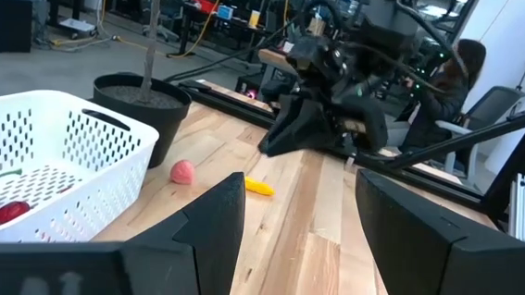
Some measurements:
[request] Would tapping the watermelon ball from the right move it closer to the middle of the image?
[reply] No
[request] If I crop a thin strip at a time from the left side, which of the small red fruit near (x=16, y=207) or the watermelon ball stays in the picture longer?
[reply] The watermelon ball
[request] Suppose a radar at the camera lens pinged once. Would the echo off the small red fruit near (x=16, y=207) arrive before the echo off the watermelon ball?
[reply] Yes
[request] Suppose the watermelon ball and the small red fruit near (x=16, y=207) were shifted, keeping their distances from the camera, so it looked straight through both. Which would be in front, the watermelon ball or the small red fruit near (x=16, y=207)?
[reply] The small red fruit
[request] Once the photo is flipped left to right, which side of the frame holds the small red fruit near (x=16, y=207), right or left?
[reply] Right
